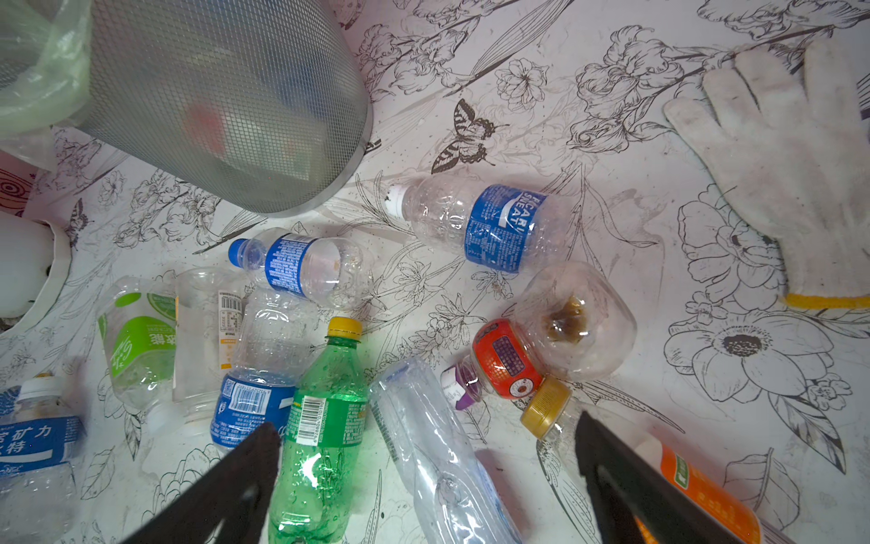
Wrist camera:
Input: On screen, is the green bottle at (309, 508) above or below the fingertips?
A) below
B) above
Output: A
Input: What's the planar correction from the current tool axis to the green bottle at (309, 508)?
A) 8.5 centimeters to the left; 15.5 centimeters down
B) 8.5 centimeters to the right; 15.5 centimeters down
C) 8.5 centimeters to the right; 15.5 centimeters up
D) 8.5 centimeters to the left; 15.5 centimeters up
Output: A
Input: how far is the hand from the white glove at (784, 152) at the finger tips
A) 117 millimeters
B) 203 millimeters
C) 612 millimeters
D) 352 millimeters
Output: D
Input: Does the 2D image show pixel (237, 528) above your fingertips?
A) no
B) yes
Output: A
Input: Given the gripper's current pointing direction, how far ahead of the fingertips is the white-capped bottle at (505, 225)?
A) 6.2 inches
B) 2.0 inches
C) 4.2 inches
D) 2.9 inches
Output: A
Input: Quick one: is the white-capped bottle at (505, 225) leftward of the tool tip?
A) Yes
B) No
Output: B
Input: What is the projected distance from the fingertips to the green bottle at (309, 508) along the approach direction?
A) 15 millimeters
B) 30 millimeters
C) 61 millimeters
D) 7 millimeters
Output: C
